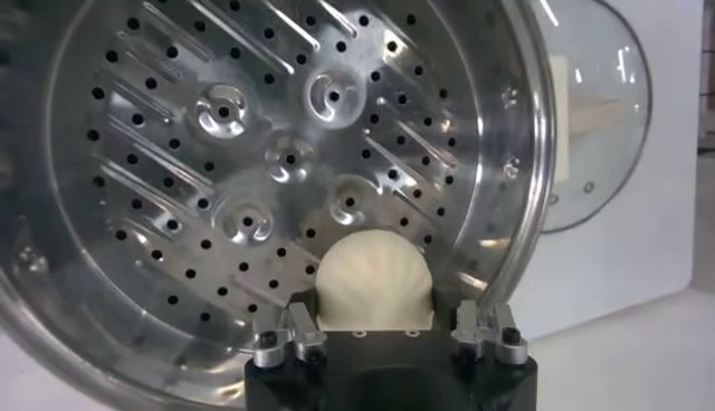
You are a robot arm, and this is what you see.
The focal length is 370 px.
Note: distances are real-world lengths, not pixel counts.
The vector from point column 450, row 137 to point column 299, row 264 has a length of 5.7 inches.
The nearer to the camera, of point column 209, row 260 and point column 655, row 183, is point column 209, row 260.
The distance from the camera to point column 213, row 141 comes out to 9.3 inches.
